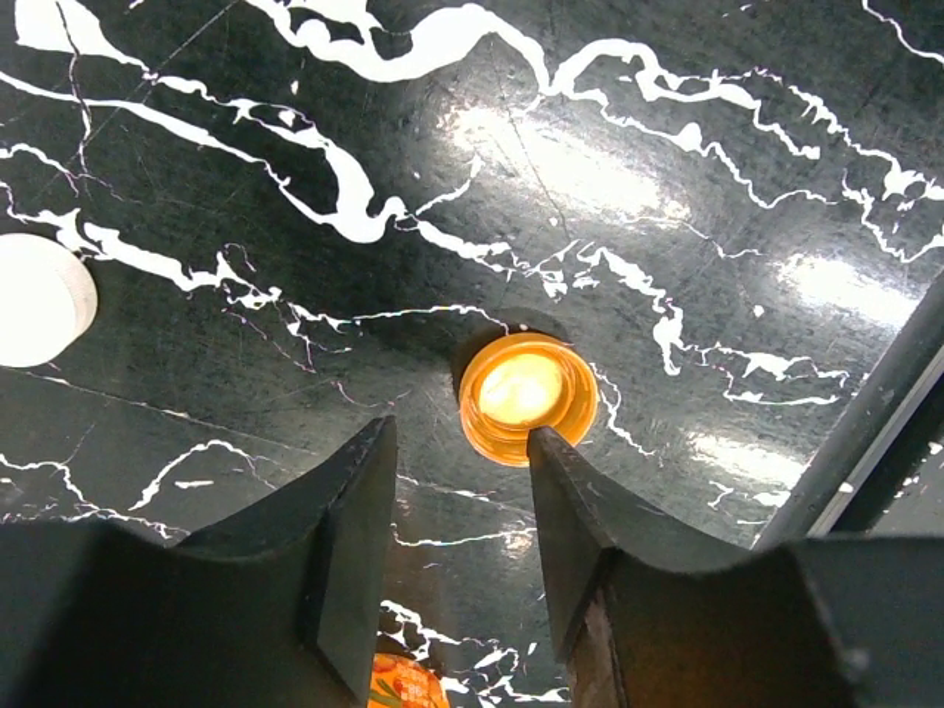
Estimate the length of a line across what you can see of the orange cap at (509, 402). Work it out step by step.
Physical span ≈ 4.2 cm
Edges: (462, 423), (590, 368)
Span in the image = √((590 − 462)² + (423 − 368)²) = 139 px
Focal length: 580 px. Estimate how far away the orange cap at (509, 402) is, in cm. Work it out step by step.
Depth = focal length × physical span / span in the image = 580 × 4.2 / 139 = 17.5 cm
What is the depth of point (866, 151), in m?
0.17
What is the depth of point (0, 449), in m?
0.16
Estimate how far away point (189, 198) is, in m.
0.14
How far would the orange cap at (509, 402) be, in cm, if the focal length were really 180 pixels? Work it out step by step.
Depth = focal length × physical span / span in the image = 180 × 4.2 / 139 = 5.4 cm
